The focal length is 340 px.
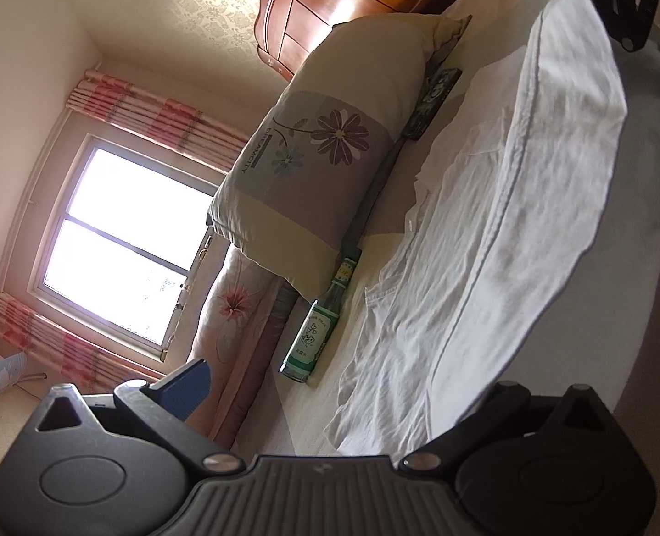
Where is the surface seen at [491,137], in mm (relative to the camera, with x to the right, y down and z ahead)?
(172, -140, 317)

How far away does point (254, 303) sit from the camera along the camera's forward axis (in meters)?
0.807

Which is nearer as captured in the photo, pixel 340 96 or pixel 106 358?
pixel 340 96

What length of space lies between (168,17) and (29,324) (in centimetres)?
249.0

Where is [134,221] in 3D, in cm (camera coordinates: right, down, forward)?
(-155.6, -38.5, 240.6)

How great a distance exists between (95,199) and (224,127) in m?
1.231

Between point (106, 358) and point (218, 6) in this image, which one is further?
point (106, 358)

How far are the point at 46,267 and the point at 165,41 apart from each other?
2.042 meters

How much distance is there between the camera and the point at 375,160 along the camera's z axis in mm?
597

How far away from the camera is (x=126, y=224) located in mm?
2389

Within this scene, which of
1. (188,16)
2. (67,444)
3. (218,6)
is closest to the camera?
(67,444)

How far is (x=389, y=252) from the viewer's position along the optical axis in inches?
18.25

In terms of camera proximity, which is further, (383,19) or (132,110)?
(132,110)

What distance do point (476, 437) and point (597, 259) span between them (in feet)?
0.561

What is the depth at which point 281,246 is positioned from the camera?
2.039ft

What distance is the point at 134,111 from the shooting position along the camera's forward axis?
2.137 meters

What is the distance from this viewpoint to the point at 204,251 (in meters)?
2.464

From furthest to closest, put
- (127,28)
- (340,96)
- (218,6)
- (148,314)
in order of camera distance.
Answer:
1. (148,314)
2. (127,28)
3. (218,6)
4. (340,96)

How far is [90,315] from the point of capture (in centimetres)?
227.8

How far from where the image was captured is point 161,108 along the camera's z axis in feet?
7.202

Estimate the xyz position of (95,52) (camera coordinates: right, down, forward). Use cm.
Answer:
(-196.1, -186.7, 194.2)

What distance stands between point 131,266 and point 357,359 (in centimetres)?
256.8

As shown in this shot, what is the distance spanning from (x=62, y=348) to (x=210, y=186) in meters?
1.768
